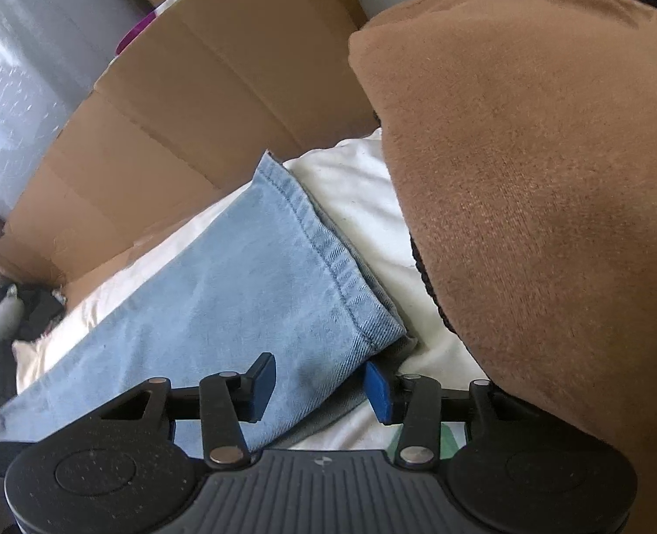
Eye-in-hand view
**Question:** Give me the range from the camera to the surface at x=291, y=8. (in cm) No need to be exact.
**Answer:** 18 centimeters

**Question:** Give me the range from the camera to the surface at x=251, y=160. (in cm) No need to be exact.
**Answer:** 32 centimeters

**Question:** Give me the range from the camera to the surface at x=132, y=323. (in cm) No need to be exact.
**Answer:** 29 centimeters

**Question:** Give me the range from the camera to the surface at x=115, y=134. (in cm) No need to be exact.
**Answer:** 27 centimeters

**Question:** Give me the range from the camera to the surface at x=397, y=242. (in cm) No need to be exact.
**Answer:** 20 centimeters

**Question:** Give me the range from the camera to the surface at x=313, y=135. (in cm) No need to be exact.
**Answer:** 30 centimeters

